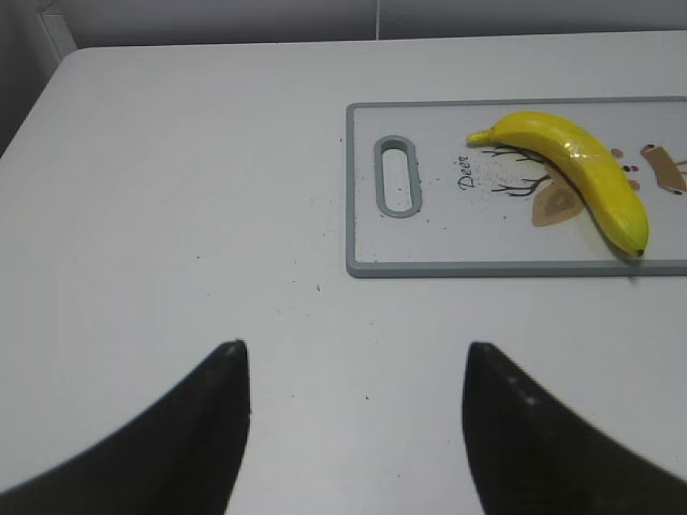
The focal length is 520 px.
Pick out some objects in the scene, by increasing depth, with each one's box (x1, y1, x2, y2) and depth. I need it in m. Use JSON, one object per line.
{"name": "yellow banana", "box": [467, 112, 649, 256], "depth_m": 0.436}
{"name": "gray cutting board", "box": [347, 98, 687, 277], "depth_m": 0.452}

